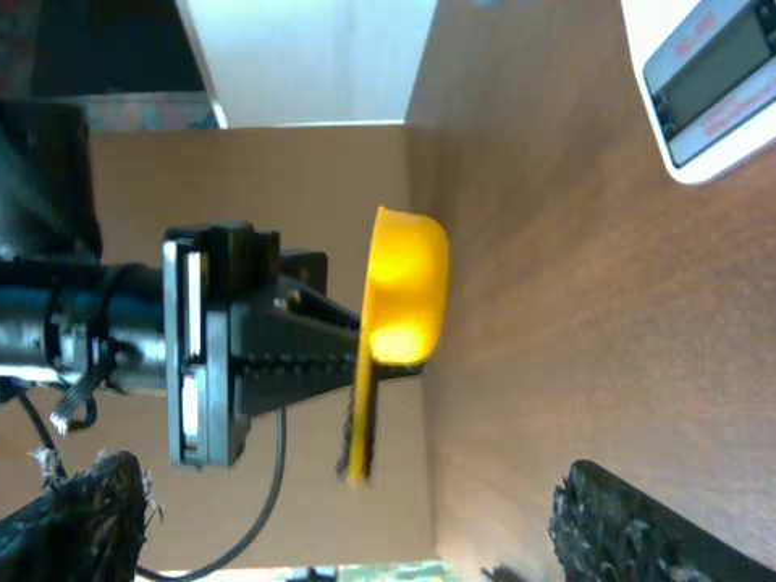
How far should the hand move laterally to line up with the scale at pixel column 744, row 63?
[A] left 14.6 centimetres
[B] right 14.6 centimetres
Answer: B
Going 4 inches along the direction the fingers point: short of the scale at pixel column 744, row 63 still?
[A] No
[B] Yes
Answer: B
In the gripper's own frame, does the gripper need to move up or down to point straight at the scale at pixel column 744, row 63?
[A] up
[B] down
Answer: A
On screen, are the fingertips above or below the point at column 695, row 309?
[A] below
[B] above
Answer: A
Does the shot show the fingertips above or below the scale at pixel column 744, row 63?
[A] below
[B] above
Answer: A
